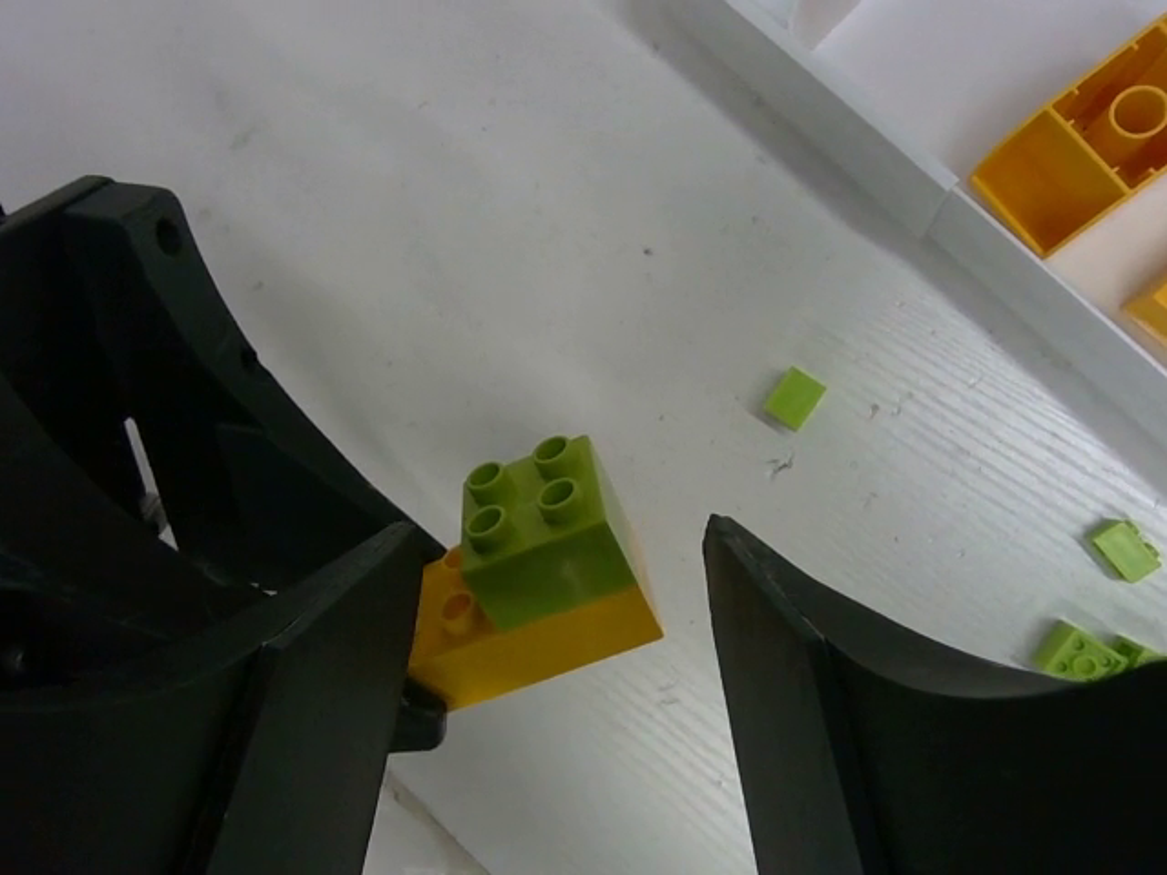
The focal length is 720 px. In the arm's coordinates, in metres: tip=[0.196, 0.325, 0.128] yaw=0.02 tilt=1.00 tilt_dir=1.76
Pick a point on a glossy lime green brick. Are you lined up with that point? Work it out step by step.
Glossy lime green brick: pixel (544, 529)
Spot straight below the gripper: (561, 535)
Offset right in the image: about -0.001 m
Offset up in the image: about 0.001 m
Image right, in the arm's axes = (cos(yaw), sin(yaw)) = (cos(0.02), sin(0.02)) = (1.000, 0.020)
Image up, in the arm's axes = (-sin(yaw), cos(yaw)) = (-0.020, 1.000)
Move = offset right * image right + offset up * image up = -0.001 * (1.000, 0.020) + 0.001 * (-0.020, 1.000) = (-0.001, 0.001) m
New position = tip + move = (0.196, 0.325) + (-0.001, 0.001) = (0.195, 0.326) m
Distance to move = sqrt((-0.001)^2 + 0.001^2) = 0.001 m
Lined up (within 0.02 m)? 0.001 < 0.02, so yes
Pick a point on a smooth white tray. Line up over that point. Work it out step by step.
Smooth white tray: pixel (905, 90)
Spot straight below the gripper: (561, 535)
Offset right in the image: about 0.088 m
Offset up in the image: about 0.137 m
Image right, in the arm's axes = (cos(yaw), sin(yaw)) = (cos(0.02), sin(0.02)) = (1.000, 0.020)
Image up, in the arm's axes = (-sin(yaw), cos(yaw)) = (-0.020, 1.000)
Move = offset right * image right + offset up * image up = 0.088 * (1.000, 0.020) + 0.137 * (-0.020, 1.000) = (0.085, 0.139) m
New position = tip + move = (0.196, 0.325) + (0.085, 0.139) = (0.281, 0.464) m
Distance to move = sqrt(0.085^2 + 0.139^2) = 0.163 m
Lined up before the move (within 0.02 m)? 0.163 >= 0.02, so no
